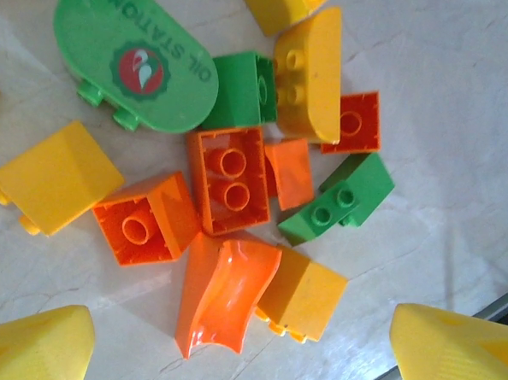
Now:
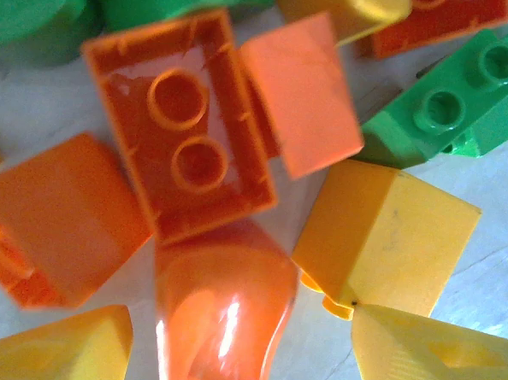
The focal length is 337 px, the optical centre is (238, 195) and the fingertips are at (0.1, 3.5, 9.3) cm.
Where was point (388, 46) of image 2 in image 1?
[327, 149]
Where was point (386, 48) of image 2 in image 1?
[326, 149]
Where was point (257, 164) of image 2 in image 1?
[264, 200]
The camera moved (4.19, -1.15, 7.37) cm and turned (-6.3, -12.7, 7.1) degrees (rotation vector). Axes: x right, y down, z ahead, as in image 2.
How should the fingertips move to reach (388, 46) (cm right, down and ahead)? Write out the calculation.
Same point in image 1: (327, 149)
Lens distortion: small
With the camera's turn undone = (327, 149) rotated by (6.3, 12.7, -7.1) degrees = (407, 88)
Disparity in y = 88 - 46 = 42 px
Pixels from centre = 88 - 195 = -107 px
Depth = (focal length * move down - pixels from centre * move ahead) / disparity = (337 * (-1.15) - (-107) * 7.37) / 42 = (-387.55 - (-788.59)) / 42 = 401.04 / 42 = 9.5 cm
Right of the camera = (x - centre x) * depth / focal length = (388 - 238) * 9.5 / 337 = 4.2 cm
Down from the camera = (y - centre y) * depth / focal length = (46 - 195) * 9.5 / 337 = -4.2 cm
Offset = (right, down, depth) - fingertips = (4.2, -4.2, 9.5) - (0.1, 3.5, 9.3) = (4.1, -7.7, 0.2) cm
Would the fingertips close on that exact spot? no
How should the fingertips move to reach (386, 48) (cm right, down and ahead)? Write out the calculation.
Same point in image 1: (326, 149)
Lens distortion: small
With the camera's turn undone = (326, 149) rotated by (6.3, 12.7, -7.1) degrees = (406, 88)
Disparity in y = 88 - 48 = 40 px
Pixels from centre = 88 - 195 = -107 px
Depth = (focal length * move down - pixels from centre * move ahead) / disparity = (337 * (-1.15) - (-107) * 7.37) / 40 = (-387.55 - (-788.59)) / 40 = 401.04 / 40 = 10.0 cm
Right of the camera = (x - centre x) * depth / focal length = (386 - 238) * 10.0 / 337 = 4.4 cm
Down from the camera = (y - centre y) * depth / focal length = (48 - 195) * 10.0 / 337 = -4.4 cm
Offset = (right, down, depth) - fingertips = (4.4, -4.4, 10.0) - (0.1, 3.5, 9.3) = (4.3, -7.9, 0.7) cm
Would the fingertips close on that exact spot? no
